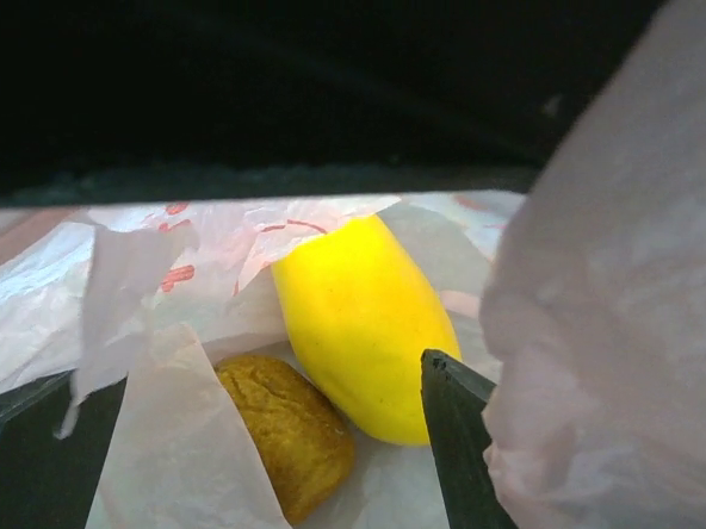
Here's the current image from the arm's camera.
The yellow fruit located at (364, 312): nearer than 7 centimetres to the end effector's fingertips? Yes.
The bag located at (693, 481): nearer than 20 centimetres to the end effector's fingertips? Yes.
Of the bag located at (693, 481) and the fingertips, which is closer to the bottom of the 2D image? The bag located at (693, 481).
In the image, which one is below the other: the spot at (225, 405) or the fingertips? The spot at (225, 405).
